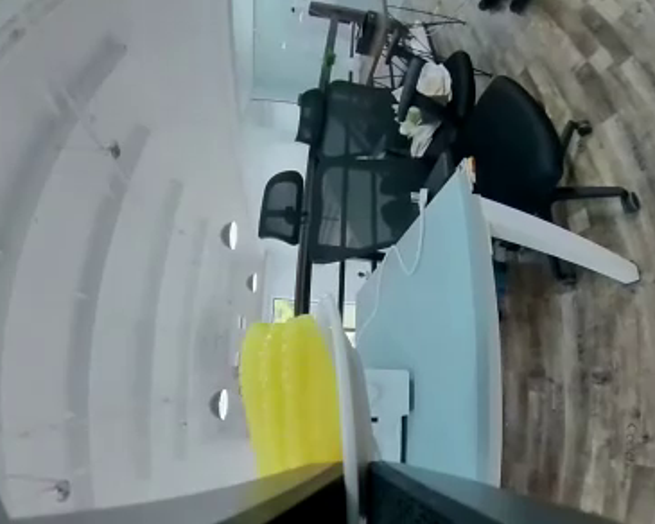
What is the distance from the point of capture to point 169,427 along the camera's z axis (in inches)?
164.03

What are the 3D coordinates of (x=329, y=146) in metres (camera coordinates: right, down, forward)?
(0.002, -0.606, 1.435)

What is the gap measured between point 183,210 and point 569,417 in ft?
20.305

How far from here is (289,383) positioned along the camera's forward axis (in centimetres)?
10.3

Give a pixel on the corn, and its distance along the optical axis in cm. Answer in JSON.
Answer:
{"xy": [286, 401], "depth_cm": 10.1}

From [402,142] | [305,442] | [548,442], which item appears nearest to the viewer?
[305,442]

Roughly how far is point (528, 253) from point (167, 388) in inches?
222.18

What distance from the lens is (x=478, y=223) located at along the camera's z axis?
1.455 feet

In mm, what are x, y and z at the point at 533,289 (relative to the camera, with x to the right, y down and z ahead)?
(917, 82, 1017)

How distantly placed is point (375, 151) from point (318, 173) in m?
0.282

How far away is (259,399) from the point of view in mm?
105

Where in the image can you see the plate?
(356, 419)

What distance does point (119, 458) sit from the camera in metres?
2.786

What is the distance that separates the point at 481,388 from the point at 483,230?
275 millimetres

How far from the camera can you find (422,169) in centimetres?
112.4

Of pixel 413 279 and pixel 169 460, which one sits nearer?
pixel 413 279

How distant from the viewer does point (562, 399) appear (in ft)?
2.371

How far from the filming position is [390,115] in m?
1.419

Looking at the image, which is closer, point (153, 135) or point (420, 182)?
point (420, 182)
